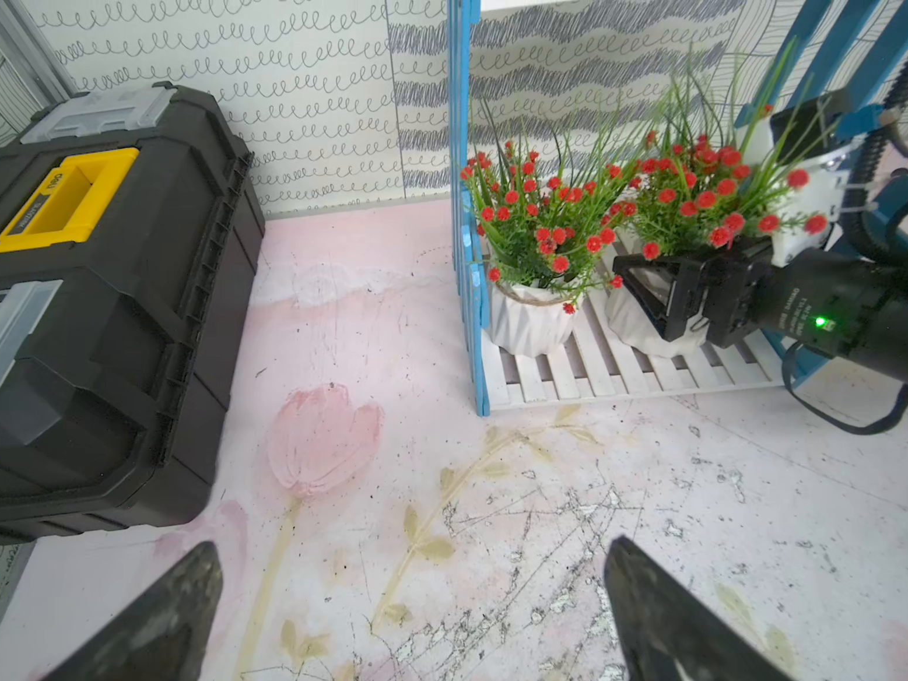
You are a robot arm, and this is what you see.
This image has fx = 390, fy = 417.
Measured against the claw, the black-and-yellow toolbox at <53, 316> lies left.
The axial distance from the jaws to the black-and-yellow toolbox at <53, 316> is 15.3 cm.
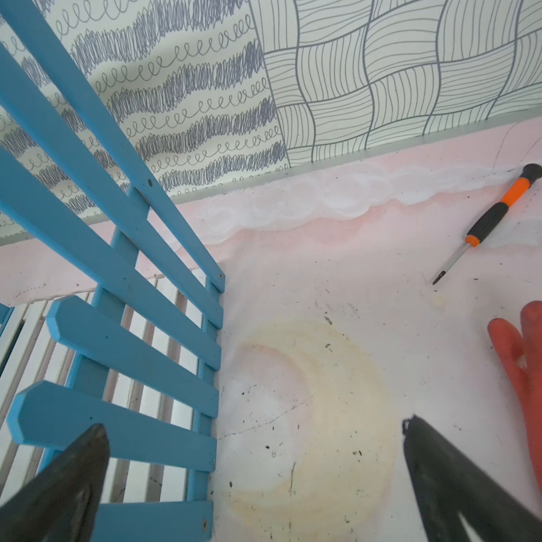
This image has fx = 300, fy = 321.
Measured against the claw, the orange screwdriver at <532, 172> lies right.
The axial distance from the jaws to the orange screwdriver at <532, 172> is 21.3 cm.
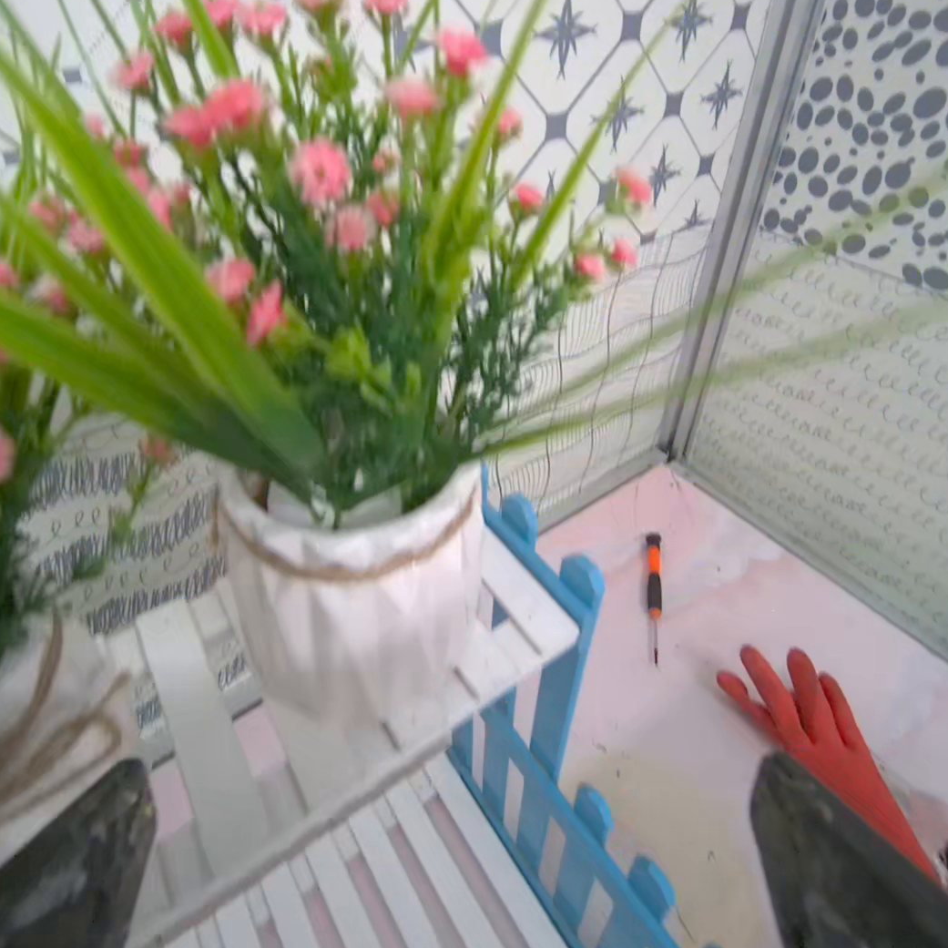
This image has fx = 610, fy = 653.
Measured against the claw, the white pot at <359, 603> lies left.
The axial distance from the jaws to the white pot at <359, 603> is 7.5 cm.
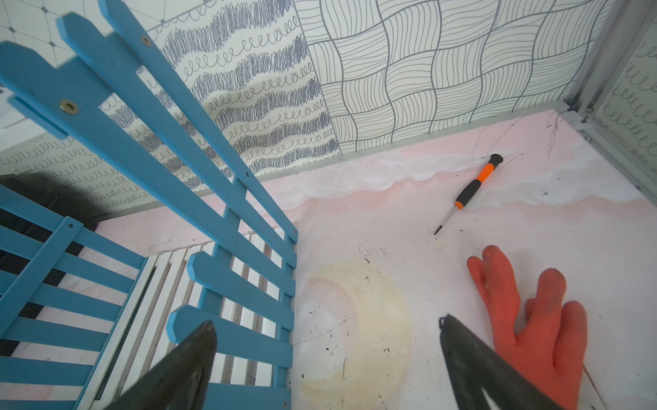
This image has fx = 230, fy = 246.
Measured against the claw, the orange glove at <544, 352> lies right.
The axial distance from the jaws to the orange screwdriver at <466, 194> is 21.3 cm.
